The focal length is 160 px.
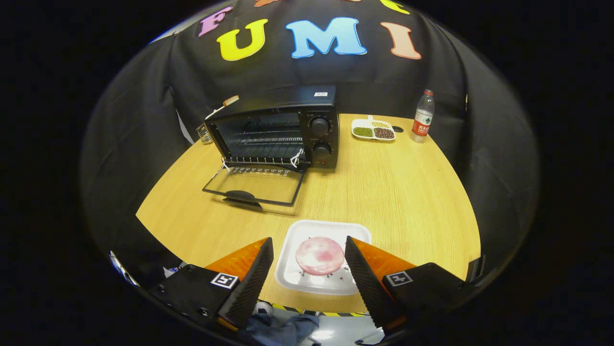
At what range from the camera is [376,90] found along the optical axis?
1.906 feet

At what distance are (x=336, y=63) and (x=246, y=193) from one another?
70.8 cm

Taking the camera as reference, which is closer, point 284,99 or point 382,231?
point 382,231

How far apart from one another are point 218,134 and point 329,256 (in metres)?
0.425

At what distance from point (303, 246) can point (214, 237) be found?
212mm

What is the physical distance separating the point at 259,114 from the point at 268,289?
0.391 meters

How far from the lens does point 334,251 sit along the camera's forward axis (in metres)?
0.241

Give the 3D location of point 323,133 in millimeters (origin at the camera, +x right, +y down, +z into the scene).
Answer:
(25, -102, 297)

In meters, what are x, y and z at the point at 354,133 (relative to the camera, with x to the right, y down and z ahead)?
(0.145, -0.172, 0.488)

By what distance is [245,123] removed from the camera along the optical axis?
488 mm

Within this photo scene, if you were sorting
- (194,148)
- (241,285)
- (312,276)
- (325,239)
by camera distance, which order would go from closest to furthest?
(241,285) < (312,276) < (325,239) < (194,148)

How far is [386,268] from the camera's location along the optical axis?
0.262ft

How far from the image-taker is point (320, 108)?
0.865 feet

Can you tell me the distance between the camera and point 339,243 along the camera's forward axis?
0.852ft

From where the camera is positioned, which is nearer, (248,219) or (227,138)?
(248,219)

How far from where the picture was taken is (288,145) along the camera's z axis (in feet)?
1.466

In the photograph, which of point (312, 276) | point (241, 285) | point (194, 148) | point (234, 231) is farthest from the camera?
point (194, 148)

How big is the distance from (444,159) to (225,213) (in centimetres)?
67.0

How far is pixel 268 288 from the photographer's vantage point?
0.682 feet

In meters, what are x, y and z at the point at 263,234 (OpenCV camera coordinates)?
(-0.098, 0.129, 0.294)

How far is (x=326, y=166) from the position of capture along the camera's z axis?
1.270 feet

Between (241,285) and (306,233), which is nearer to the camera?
(241,285)

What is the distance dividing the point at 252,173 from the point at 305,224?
23.4 cm
